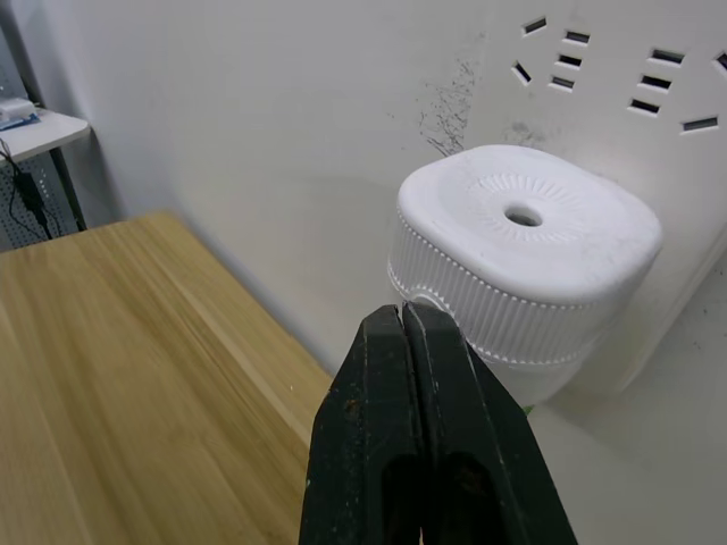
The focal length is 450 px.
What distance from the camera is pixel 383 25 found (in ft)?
0.67

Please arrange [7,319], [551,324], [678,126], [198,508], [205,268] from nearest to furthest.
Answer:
[551,324]
[678,126]
[198,508]
[7,319]
[205,268]

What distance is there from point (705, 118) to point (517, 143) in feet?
0.17

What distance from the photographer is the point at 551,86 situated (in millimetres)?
131

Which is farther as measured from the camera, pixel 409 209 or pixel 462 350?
pixel 409 209

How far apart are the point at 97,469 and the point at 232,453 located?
8.7cm

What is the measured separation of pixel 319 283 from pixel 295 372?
8.0 centimetres

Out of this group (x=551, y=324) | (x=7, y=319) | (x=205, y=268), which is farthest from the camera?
(x=205, y=268)

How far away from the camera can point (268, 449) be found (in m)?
0.32

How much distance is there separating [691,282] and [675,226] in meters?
0.02

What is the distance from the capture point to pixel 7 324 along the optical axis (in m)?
0.38

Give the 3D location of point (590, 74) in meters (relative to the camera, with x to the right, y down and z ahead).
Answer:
(0.063, -0.056, 0.122)

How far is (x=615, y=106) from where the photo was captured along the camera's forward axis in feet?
0.40

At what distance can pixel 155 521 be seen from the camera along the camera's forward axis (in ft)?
0.89

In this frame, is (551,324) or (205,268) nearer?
(551,324)

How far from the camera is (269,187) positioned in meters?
0.36

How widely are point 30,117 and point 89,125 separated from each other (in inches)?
5.49

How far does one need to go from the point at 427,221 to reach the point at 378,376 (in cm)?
4.1

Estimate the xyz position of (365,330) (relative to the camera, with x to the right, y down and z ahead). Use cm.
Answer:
(0.0, 1.0, 8.2)

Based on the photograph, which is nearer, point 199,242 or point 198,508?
point 198,508

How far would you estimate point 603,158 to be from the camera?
12.8 centimetres

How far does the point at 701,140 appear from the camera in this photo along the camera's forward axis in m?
0.11

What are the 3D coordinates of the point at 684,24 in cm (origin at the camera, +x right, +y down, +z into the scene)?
(7.5, -5.9, 10.3)
